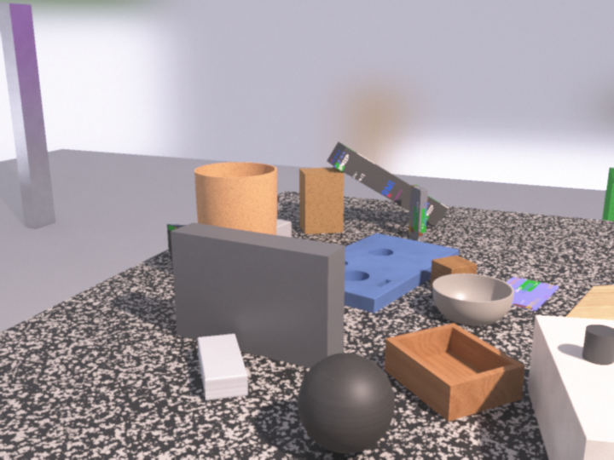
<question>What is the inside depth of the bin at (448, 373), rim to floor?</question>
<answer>around 2cm</answer>
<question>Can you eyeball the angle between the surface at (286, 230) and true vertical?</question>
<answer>around 0°</answer>
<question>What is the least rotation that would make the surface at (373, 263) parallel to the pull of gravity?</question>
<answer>around 90°</answer>
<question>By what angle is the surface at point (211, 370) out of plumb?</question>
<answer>around 90°</answer>
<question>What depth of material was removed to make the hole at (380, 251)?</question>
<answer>around 1cm</answer>
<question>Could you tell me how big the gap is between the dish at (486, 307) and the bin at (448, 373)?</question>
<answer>around 5cm</answer>
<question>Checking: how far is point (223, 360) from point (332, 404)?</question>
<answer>around 15cm</answer>
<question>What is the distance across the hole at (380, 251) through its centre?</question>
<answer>around 3cm</answer>
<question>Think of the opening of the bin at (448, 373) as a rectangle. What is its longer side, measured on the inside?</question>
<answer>around 8cm</answer>
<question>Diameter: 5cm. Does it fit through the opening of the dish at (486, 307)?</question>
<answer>yes</answer>
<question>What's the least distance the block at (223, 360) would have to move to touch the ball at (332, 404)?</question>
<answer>around 7cm</answer>
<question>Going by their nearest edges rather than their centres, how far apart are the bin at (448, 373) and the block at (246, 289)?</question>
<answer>around 4cm</answer>
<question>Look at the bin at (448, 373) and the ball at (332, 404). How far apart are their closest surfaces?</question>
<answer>around 5cm</answer>
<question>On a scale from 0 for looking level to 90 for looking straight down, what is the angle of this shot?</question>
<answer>around 16°</answer>
